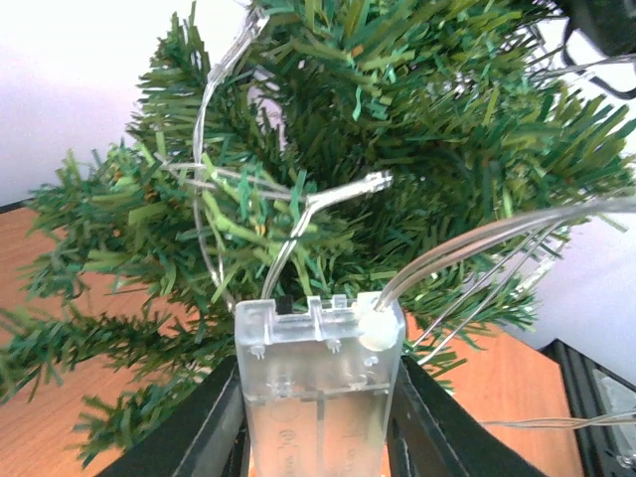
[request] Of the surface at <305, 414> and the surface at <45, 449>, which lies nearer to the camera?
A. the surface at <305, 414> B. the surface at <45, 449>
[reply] A
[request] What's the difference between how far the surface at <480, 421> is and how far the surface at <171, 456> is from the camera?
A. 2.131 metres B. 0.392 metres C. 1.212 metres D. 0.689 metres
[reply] B
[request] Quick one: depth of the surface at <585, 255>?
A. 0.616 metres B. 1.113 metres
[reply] A
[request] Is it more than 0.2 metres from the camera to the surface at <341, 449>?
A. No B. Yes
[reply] A
